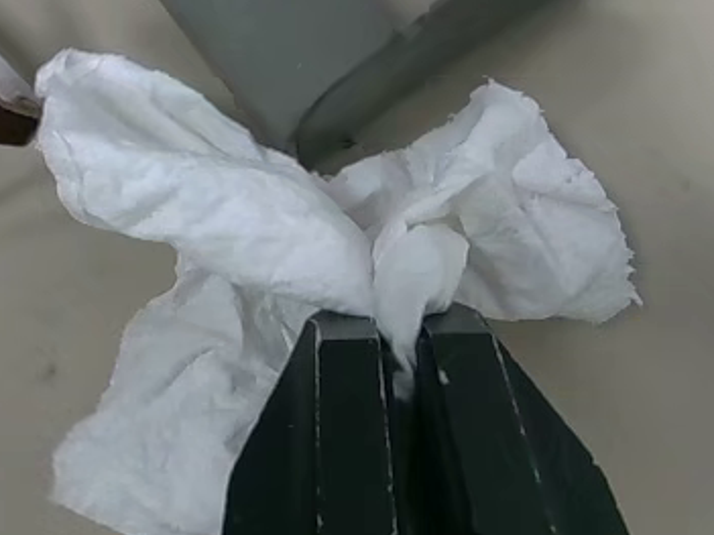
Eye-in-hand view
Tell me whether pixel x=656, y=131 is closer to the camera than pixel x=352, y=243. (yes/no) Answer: no
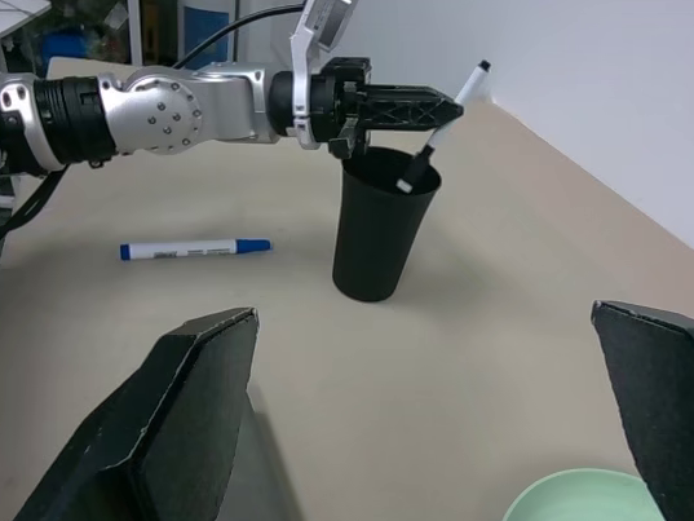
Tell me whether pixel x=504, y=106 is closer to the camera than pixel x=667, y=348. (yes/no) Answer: no
